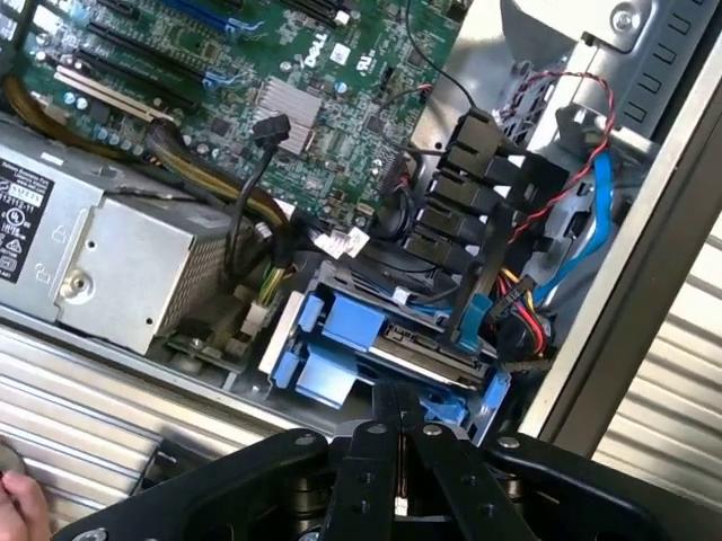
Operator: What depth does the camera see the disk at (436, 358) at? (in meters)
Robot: approx. 0.236 meters
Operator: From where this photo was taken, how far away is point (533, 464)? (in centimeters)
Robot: approx. 9.6 centimeters
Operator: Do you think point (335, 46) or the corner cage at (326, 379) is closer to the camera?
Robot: the corner cage at (326, 379)
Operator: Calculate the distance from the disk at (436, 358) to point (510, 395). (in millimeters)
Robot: approx. 46 millimeters
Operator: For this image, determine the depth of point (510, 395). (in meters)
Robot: approx. 0.240 meters
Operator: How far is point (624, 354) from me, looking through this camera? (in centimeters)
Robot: approx. 22.0 centimeters
